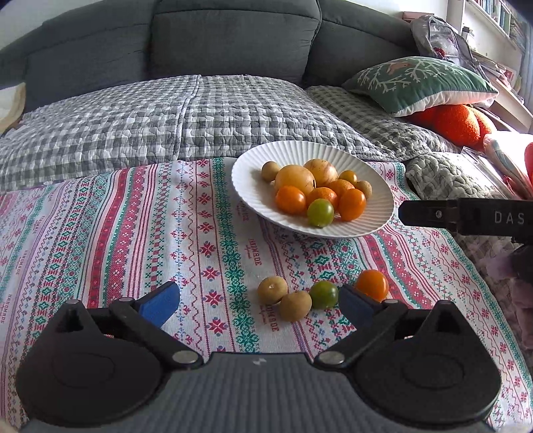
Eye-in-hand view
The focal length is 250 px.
[request] The orange tomato at (289,197) is the goal: which vertical direction on screen gets the green tomato at (324,292) there?
[reply] Up.
[request] If someone dragged the tan round fruit at (295,305) to the green pillow at (406,86), would that drag bring the object closer to the camera or farther from it?
[reply] Farther.
[request] In the picture, is the white ribbed plate at (254,191) further left or further right than the green pillow at (406,86)?
[reply] Left.
[request] Is the tan round fruit at (295,305) less broad than 4cm? Return a boolean.
[reply] True
